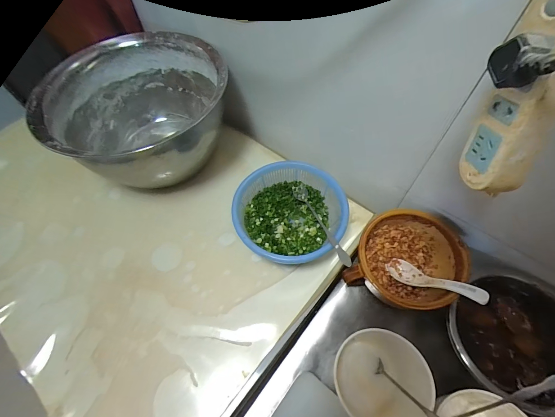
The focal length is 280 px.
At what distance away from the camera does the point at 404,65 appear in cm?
45.7

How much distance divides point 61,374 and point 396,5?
2.332 ft

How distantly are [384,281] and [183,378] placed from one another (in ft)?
1.049

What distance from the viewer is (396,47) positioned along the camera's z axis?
1.473ft

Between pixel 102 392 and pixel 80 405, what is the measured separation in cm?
3.1

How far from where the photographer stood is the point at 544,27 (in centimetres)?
18.4

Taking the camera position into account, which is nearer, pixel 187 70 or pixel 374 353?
pixel 374 353

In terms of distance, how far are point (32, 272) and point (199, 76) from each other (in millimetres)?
460

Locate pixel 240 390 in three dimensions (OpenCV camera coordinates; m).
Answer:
(-0.049, 0.241, 0.371)

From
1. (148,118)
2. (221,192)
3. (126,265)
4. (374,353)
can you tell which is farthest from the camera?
(148,118)

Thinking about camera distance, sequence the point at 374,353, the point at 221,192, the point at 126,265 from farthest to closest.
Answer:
the point at 221,192 → the point at 126,265 → the point at 374,353

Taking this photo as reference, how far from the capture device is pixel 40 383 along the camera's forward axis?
0.373 m

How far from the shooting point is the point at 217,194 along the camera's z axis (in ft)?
1.772

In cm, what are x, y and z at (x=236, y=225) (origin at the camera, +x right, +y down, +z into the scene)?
(-6.3, 2.6, 43.0)

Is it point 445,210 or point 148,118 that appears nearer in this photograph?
point 445,210

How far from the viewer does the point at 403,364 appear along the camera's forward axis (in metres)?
0.407

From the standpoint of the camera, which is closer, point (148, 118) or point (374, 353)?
point (374, 353)

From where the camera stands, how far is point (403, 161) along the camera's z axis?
51.6 cm

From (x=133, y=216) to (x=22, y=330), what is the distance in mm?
230

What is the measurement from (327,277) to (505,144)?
0.300 meters

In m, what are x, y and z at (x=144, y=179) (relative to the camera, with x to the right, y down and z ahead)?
(-0.224, -0.050, 0.471)

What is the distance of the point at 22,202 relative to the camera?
0.630m

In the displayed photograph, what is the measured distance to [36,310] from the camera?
0.439m
